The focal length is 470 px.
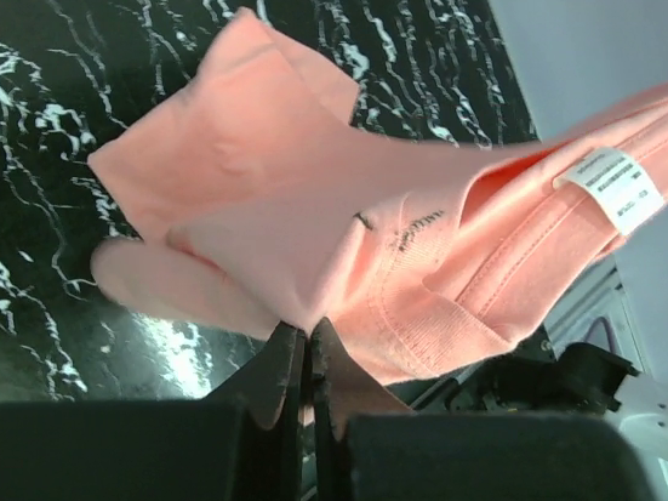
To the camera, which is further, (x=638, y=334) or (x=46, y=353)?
(x=638, y=334)

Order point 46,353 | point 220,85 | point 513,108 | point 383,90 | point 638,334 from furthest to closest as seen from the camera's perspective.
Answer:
point 638,334 > point 513,108 > point 383,90 > point 220,85 > point 46,353

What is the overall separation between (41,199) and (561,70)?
678 millimetres

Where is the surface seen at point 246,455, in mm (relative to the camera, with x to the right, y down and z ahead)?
(-8, 20, 44)

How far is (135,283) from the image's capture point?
1.212ft

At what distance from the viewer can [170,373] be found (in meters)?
0.41

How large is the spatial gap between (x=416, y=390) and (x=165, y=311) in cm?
31.2

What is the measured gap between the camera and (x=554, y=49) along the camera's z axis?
680 millimetres

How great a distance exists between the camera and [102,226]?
38.6cm

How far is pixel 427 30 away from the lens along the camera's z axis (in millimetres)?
592

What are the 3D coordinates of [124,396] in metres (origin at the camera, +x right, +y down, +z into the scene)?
(-0.176, 0.122, 0.386)

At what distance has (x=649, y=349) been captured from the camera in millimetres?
793

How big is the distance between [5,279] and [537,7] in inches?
28.40

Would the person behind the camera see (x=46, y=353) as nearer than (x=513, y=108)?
Yes

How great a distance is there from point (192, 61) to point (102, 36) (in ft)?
0.25

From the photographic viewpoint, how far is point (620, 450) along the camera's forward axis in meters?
0.03

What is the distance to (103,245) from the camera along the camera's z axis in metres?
0.39
